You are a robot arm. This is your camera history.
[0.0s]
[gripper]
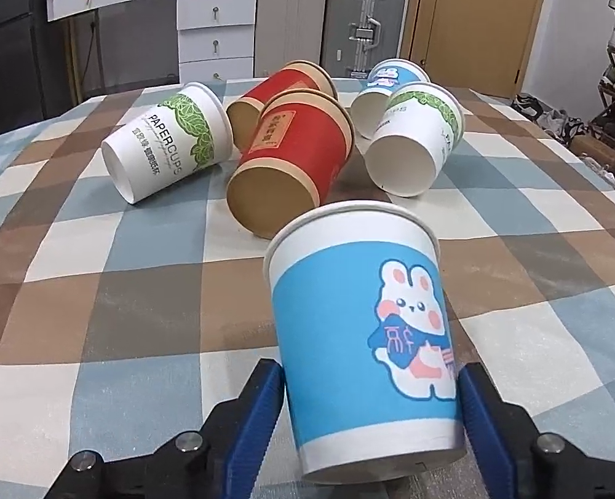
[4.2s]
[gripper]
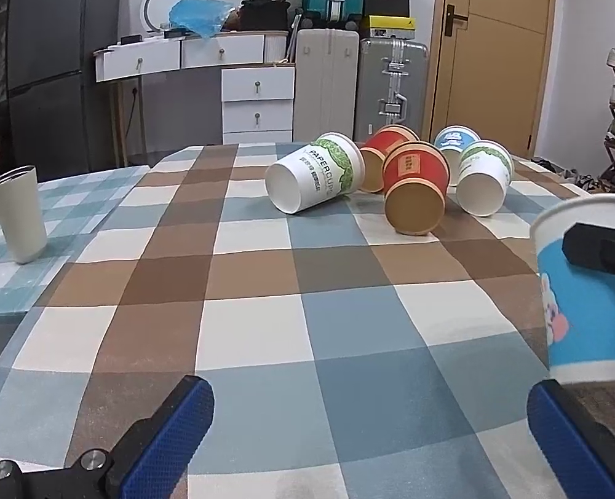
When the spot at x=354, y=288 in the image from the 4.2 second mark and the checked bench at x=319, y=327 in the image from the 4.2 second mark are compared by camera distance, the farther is the spot at x=354, y=288 in the image from the 4.2 second mark.
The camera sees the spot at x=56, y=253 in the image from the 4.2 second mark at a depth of 19.6 inches.
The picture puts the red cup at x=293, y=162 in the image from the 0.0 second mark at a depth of 8.1 inches.
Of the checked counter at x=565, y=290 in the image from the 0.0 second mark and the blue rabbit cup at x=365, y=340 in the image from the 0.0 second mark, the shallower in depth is the blue rabbit cup.
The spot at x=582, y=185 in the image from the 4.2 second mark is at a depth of 71.3 inches.
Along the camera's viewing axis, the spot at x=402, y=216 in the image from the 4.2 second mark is 13.2 inches out.
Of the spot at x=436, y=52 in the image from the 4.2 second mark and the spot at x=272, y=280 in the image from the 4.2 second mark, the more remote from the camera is the spot at x=436, y=52 in the image from the 4.2 second mark.
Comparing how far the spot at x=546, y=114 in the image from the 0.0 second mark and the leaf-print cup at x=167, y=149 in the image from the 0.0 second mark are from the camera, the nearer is the leaf-print cup at x=167, y=149 in the image from the 0.0 second mark.
